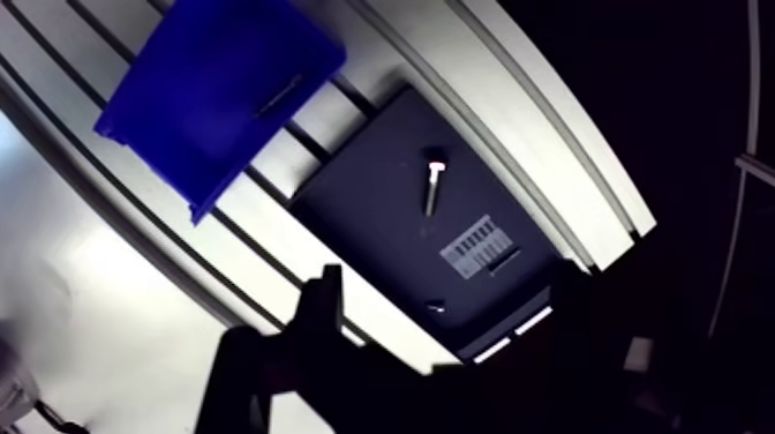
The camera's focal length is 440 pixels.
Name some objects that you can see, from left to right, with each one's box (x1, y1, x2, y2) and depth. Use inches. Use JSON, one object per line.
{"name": "blue plastic bin", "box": [95, 0, 345, 223], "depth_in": 12.1}
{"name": "black tray", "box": [291, 88, 562, 360], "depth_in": 14.3}
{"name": "metal bolt", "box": [424, 160, 446, 217], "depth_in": 12.2}

